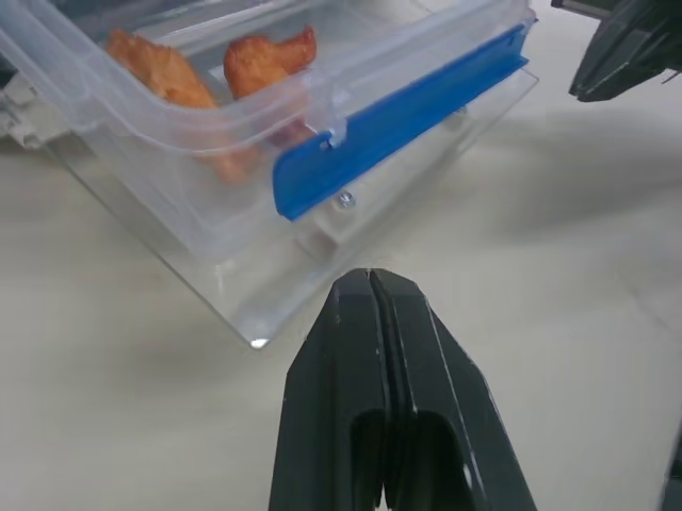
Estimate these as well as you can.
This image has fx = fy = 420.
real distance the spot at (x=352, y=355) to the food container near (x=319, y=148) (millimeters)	83
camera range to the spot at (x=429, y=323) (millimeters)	71
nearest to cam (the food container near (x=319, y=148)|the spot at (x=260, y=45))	food container near (x=319, y=148)
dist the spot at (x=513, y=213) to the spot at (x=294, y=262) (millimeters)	116
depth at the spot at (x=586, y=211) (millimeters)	225
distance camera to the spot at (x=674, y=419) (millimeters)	169
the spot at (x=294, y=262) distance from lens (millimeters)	184
